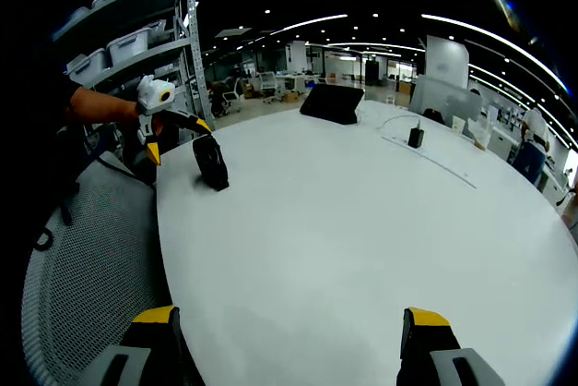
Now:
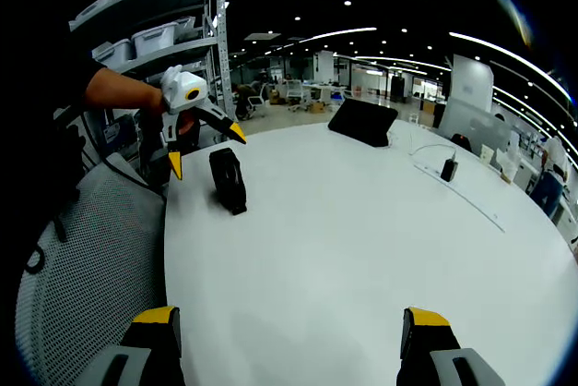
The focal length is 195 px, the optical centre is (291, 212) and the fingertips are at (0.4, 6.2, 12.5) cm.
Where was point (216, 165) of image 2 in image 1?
[198, 150]
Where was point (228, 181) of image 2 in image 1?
[211, 162]
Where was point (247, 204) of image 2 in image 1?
[229, 181]
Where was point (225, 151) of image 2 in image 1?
[206, 137]
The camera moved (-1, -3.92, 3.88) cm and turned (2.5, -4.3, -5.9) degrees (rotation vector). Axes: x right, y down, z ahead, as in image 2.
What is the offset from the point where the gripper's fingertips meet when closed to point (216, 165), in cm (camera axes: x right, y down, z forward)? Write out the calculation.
Match in image 1: (198, 150)
Lens distortion: too large to triangulate
Estimated depth ≈ 29.9 cm
Right of the camera ≈ -12.5 cm
Down from the camera ≈ -7.8 cm
From the fingertips = (right, down, depth) - fingertips = (-12.5, -7.8, 29.9) - (0.4, 6.2, 12.5) = (-12.9, -14.0, 17.4) cm
If I closed now, would that point be between the fingertips? no
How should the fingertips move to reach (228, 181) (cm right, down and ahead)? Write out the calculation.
Match in image 1: (211, 162)
Lens distortion: too large to triangulate
Estimated depth ≈ 29.0 cm
Right of the camera ≈ -9.9 cm
Down from the camera ≈ -4.9 cm
From the fingertips = (right, down, depth) - fingertips = (-9.9, -4.9, 29.0) - (0.4, 6.2, 12.5) = (-10.3, -11.1, 16.5) cm
If I closed now, would that point be between the fingertips? no
